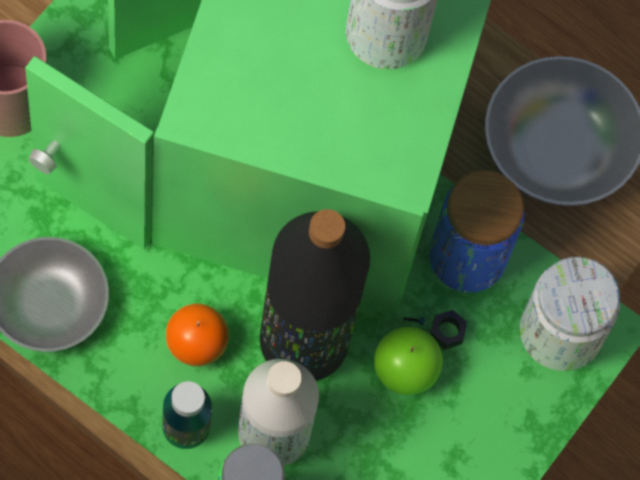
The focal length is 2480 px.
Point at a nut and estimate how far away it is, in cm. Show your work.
Pixel: (455, 321)
Edge pixels: (445, 349), (451, 310)
Apparent size = sqrt((451 - 445)^2 + (349 - 310)^2) = 39 px
True size ≈ 4.0 cm
Distance from the camera = focal length * true size / apparent size = 2480 * 4.0 / 39 = 254.4 cm
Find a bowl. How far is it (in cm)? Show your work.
Pixel: (51, 294)
Edge pixels: (54, 237), (54, 350)
Apparent size = 350 - 237 = 113 px
True size ≈ 11.1 cm
Distance from the camera = focal length * true size / apparent size = 2480 * 11.1 / 113 = 243.6 cm
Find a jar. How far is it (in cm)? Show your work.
Pixel: (570, 313)
Edge pixels: (532, 294), (608, 332)
Apparent size = sqrt((608 - 532)^2 + (332 - 294)^2) = 85 px
True size ≈ 8.0 cm
Distance from the camera = focal length * true size / apparent size = 2480 * 8.0 / 85 = 233.4 cm
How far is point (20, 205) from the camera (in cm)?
245.0
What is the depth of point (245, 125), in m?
2.202
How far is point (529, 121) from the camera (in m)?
2.517
